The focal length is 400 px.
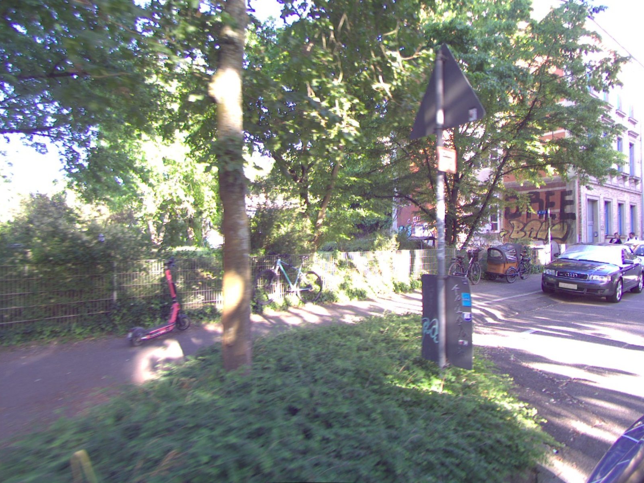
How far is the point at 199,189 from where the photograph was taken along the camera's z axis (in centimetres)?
3216

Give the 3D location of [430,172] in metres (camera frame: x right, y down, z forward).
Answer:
(4.05, -2.49, 15.03)

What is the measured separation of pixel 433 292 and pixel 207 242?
253 inches

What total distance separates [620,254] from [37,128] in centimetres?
1817

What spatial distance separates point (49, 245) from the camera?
6.13 meters

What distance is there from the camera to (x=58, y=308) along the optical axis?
7.02 metres

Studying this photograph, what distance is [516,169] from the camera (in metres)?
18.1

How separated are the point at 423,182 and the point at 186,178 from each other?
73.1 ft

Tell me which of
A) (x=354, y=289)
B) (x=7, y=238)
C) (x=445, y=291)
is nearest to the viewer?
(x=7, y=238)

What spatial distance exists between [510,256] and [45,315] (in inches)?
503

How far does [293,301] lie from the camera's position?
8745 millimetres

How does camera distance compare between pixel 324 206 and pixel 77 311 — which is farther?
pixel 324 206

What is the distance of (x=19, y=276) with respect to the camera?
586 cm

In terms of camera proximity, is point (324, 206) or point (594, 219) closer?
point (324, 206)

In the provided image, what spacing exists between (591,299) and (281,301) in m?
8.17

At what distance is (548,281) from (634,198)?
61.3ft

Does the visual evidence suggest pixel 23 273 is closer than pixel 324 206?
Yes

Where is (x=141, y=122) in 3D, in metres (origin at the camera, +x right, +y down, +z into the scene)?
(-1.65, -1.04, 3.61)

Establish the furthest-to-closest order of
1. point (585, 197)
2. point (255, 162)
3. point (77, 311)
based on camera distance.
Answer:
point (585, 197)
point (77, 311)
point (255, 162)

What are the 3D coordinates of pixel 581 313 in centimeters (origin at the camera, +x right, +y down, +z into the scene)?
(553, 147, 866)

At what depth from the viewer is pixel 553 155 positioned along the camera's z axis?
16059 millimetres

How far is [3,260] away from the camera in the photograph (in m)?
5.79

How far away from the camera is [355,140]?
356 centimetres
